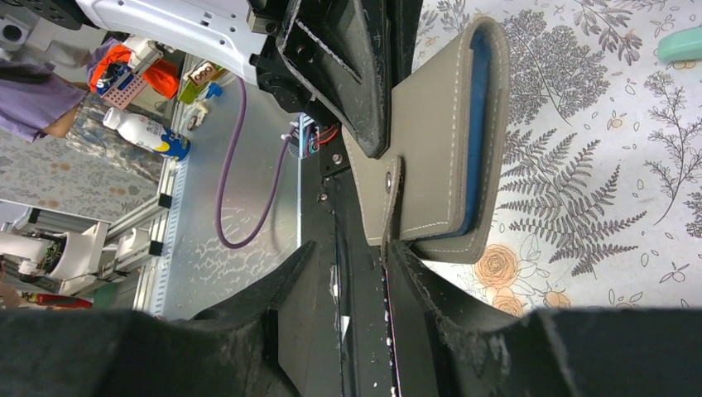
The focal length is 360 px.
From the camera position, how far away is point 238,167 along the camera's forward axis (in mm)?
647

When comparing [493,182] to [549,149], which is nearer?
[493,182]

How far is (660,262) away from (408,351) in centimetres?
26.8

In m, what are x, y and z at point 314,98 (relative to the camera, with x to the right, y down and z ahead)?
(-0.051, -0.130, 0.450)

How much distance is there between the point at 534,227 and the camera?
31.5cm

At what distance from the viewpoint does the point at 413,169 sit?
0.154m

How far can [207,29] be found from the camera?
38.7cm

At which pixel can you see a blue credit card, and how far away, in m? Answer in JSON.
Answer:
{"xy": [474, 124], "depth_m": 0.130}

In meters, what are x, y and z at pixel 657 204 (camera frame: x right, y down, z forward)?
(0.229, 0.002, 0.267)

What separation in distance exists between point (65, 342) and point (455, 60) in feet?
0.429

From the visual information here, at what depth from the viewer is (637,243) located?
0.267 metres

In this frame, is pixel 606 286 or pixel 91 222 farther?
pixel 91 222

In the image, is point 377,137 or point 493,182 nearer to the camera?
point 493,182

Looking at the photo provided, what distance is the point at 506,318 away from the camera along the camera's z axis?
0.235 ft

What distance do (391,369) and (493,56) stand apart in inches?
12.21

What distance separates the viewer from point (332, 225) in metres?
0.455

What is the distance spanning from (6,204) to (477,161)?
219.0 centimetres

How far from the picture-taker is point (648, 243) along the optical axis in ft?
0.862
